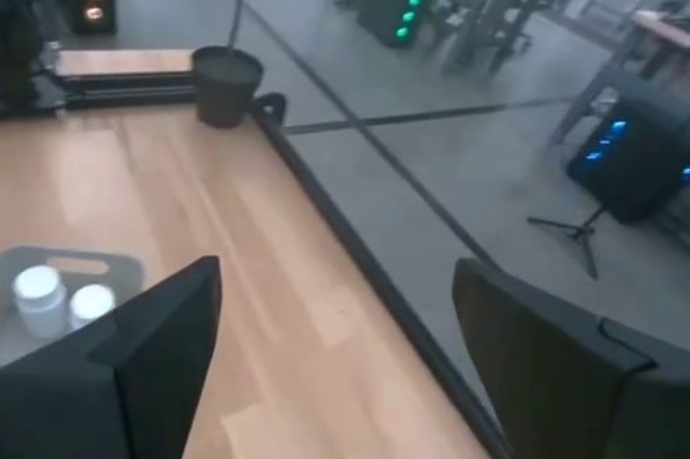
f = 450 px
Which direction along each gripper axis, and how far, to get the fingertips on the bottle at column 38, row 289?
9.6 inches to the left, then 6.2 inches down, then 10.3 inches forward.

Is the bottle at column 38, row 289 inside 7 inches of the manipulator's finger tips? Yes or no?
No.

